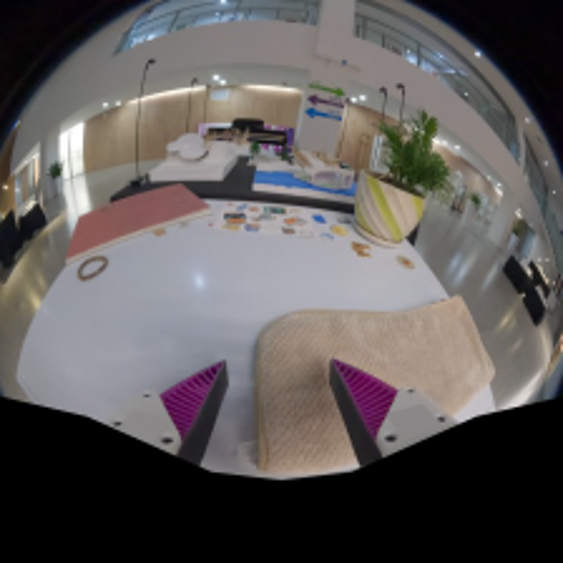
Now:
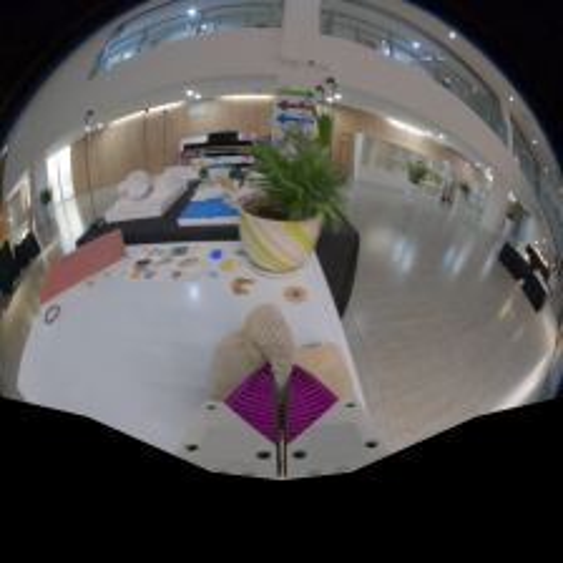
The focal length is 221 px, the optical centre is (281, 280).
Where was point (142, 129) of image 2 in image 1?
[160, 110]
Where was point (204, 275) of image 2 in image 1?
[319, 235]
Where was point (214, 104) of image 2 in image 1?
[238, 92]
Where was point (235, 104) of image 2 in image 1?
[258, 94]
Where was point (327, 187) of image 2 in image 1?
[441, 177]
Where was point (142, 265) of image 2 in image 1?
[234, 218]
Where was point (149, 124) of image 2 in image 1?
[169, 106]
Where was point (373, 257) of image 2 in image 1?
hidden
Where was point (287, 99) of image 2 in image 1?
[318, 94]
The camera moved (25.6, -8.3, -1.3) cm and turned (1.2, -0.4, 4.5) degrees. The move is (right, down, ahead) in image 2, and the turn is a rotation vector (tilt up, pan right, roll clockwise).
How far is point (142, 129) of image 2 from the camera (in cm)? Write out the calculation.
Same point in image 1: (160, 110)
Lens distortion: too large to triangulate
Depth by eye ≈ 377.0 cm
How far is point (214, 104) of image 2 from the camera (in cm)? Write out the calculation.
Same point in image 1: (238, 92)
Lens distortion: too large to triangulate
Depth by eye ≈ 382.0 cm
